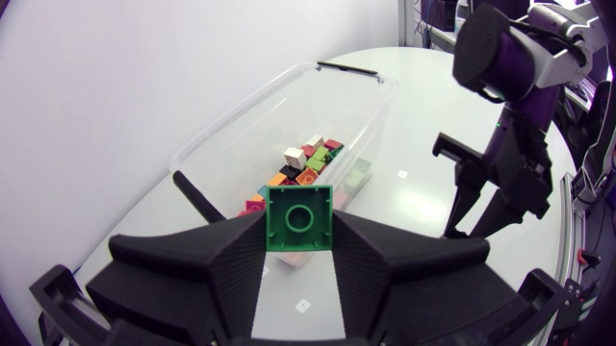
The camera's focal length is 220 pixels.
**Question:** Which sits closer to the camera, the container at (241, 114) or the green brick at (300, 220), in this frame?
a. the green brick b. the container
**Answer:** a

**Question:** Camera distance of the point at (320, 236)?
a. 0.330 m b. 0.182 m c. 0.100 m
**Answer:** c

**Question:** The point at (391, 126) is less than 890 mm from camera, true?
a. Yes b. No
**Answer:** a

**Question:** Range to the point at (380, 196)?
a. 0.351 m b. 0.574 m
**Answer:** a

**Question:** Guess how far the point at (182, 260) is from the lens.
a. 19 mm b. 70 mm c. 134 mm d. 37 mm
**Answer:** d

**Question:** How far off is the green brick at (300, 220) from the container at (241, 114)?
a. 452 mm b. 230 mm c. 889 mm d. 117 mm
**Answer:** b

